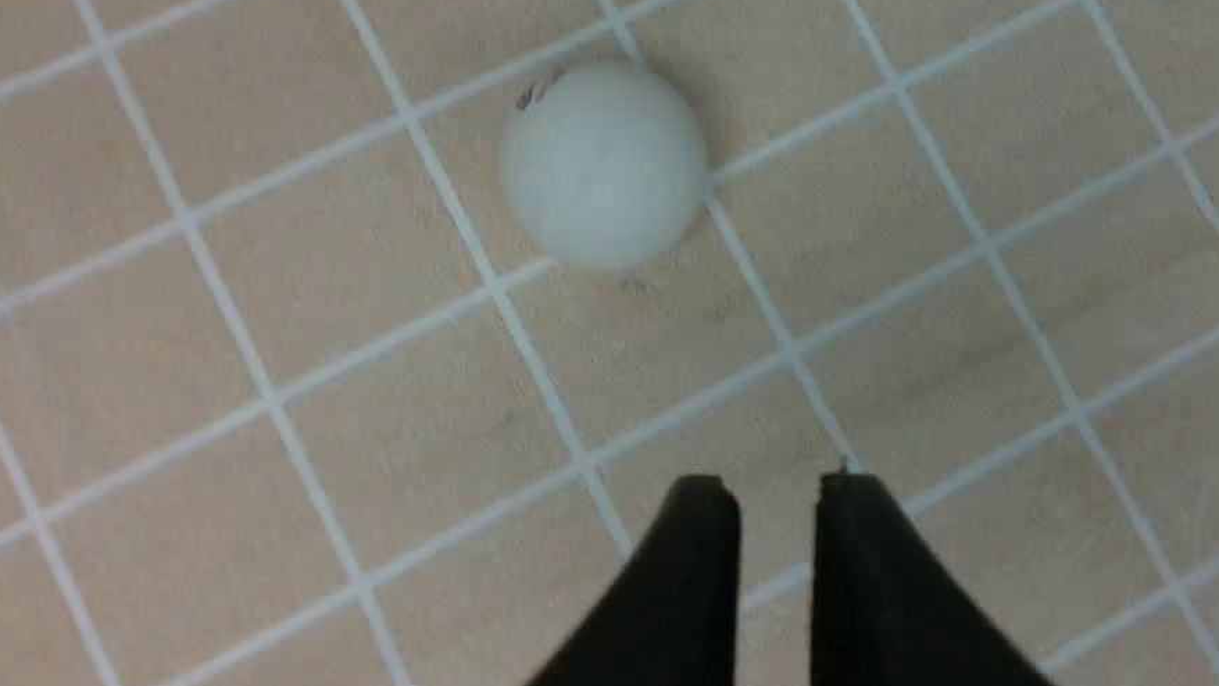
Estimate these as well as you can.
**Question:** Looking at the ball at (601, 152), how wide is it (centimetres)? Answer in JSON.
**Answer:** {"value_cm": 3.8}

**Question:** how far away is the ball at (601, 152) from the camera in this shot
Give it in centimetres. Answer in JSON.
**Answer:** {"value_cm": 22.2}

